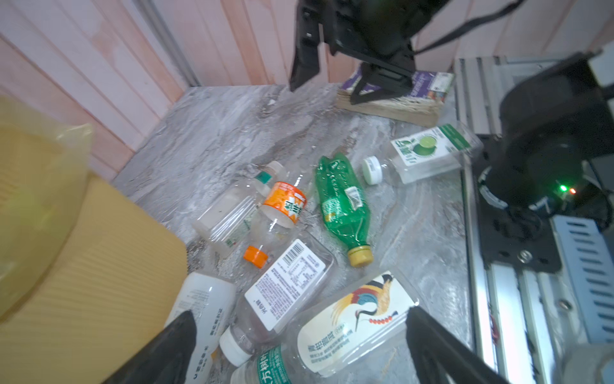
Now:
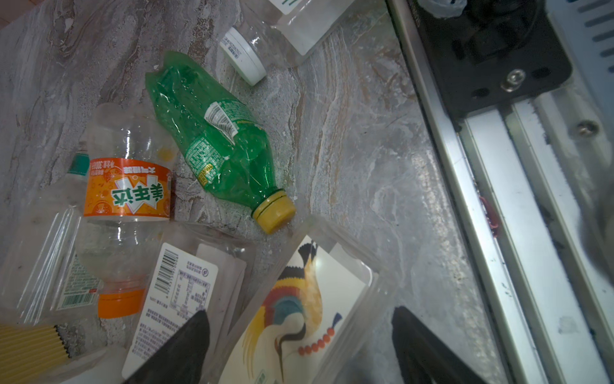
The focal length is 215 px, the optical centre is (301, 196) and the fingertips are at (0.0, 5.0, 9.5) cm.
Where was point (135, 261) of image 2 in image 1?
[273, 240]
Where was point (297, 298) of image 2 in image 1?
[375, 296]
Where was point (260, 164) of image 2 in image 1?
[364, 226]
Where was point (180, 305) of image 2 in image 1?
[294, 275]
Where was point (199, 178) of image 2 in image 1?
[325, 216]
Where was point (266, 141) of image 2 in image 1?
[369, 216]
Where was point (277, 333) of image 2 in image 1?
[358, 308]
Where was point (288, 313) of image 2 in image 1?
[367, 301]
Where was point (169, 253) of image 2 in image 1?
[298, 245]
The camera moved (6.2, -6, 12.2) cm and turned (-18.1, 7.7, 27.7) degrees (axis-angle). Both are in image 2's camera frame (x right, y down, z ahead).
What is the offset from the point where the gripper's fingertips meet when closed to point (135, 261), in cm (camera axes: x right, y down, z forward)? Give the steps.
In image 1: (273, 240)
Lens distortion: small
With the camera's turn undone = (273, 240) rotated by (18.1, -7.7, -27.7) degrees = (253, 189)
Shift in x = 253 - 135 = 118 px
Pixels from centre = 253 - 301 = -48 px
Depth = (focal length × move right - pixels from centre × move ahead) / shift = (215 × 6.2 - (-48) × 12.2) / 118 = (1333 - (-585.6)) / 118 = 1918.6 / 118 = 16.3 cm
Right of the camera ≈ -12.6 cm
Down from the camera ≈ 4.6 cm
From the fingertips = (right, down, depth) - fingertips = (-12.6, 4.6, 16.3) - (0.0, 5.0, 9.5) = (-12.6, -0.4, 6.8) cm
Between the fingers? no
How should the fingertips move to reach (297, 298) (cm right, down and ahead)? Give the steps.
In image 1: (375, 296)
Lens distortion: small
With the camera's turn undone = (375, 296) rotated by (18.1, -7.7, -27.7) degrees = (360, 188)
Shift in y = 188 - 298 = -110 px
Pixels from centre = 188 - 196 = -8 px
Depth = (focal length × move down - pixels from centre × move ahead) / shift = (215 × (-6) - (-8) × 12.2) / (-110) = (-1290 - (-97.6)) / (-110) = -1192.4 / (-110) = 10.8 cm
Right of the camera ≈ -0.2 cm
Down from the camera ≈ 4.8 cm
From the fingertips = (right, down, depth) - fingertips = (-0.2, 4.8, 10.8) - (0.0, 5.0, 9.5) = (-0.2, -0.2, 1.3) cm
Between the fingers? maybe
